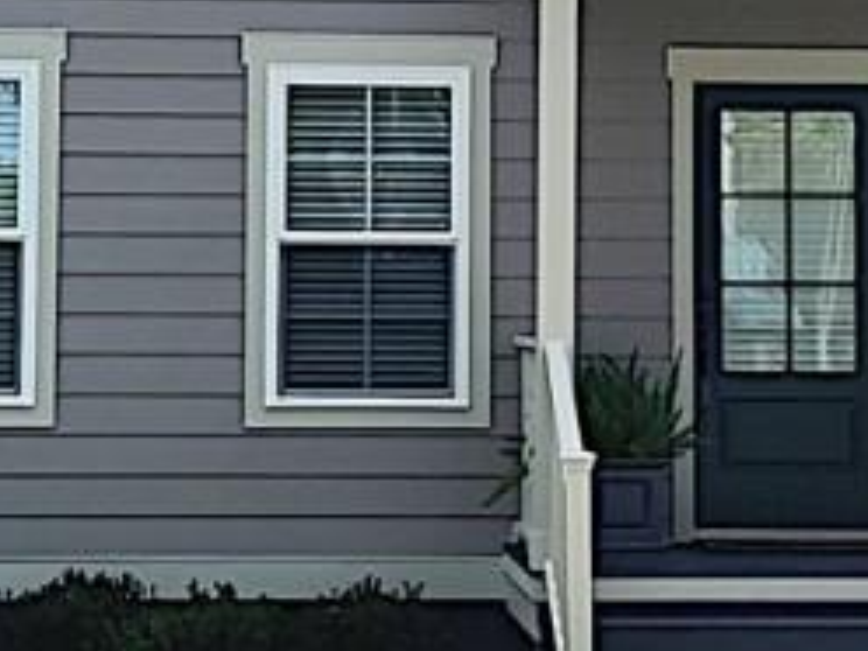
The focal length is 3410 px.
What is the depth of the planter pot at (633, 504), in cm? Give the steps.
Endpoints: (634, 461), (634, 549)
Physical span ≈ 34.3 cm
Span in the image = 549 − 461 = 88 px
Depth = focal length × physical span / span in the image = 3410 × 34.3 / 88 = 1329.1 cm
